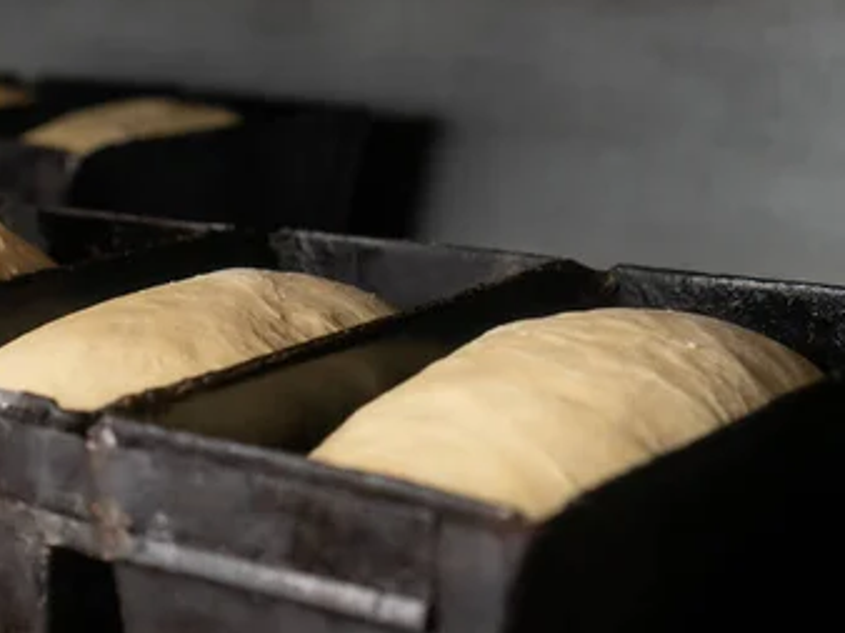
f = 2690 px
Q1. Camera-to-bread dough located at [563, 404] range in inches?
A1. 28.6

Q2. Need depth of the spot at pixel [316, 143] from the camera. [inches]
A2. 49.7

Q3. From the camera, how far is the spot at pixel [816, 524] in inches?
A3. 30.3

